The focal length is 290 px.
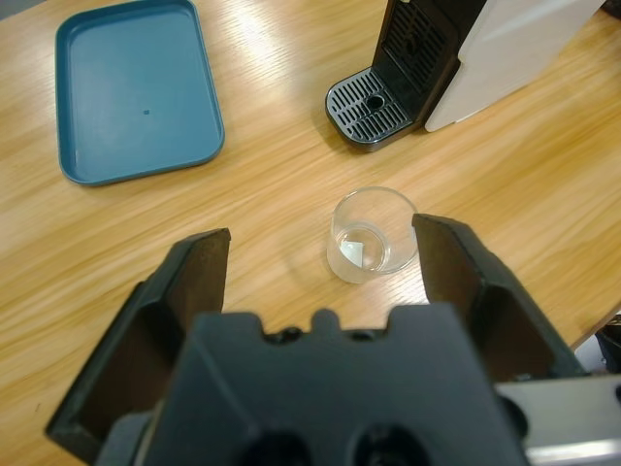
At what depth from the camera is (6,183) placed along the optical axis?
29.5cm

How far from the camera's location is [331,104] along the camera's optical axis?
0.313m

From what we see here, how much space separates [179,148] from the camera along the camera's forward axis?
31.3 centimetres

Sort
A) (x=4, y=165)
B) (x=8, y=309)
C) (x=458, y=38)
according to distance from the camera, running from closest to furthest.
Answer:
(x=458, y=38), (x=8, y=309), (x=4, y=165)

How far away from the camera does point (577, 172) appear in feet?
1.100

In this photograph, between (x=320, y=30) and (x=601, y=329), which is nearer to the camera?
(x=601, y=329)

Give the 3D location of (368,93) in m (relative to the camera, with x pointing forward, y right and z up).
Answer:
(0.316, 0.056, 0.173)

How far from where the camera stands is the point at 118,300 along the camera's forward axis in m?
0.275

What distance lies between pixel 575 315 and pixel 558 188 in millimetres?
142

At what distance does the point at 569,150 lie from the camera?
1.121 ft

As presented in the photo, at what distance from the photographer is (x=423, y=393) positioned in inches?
1.73

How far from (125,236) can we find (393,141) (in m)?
0.302

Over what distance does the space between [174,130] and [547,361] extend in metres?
0.365

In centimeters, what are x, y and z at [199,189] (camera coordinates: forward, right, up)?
(30.5, -12.5, 6.6)

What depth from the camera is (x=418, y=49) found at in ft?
0.845

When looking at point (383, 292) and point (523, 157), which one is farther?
point (523, 157)

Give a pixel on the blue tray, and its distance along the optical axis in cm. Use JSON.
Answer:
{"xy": [136, 88], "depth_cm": 32.8}

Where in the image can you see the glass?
(372, 235)

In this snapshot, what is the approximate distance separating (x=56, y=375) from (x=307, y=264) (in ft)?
0.823
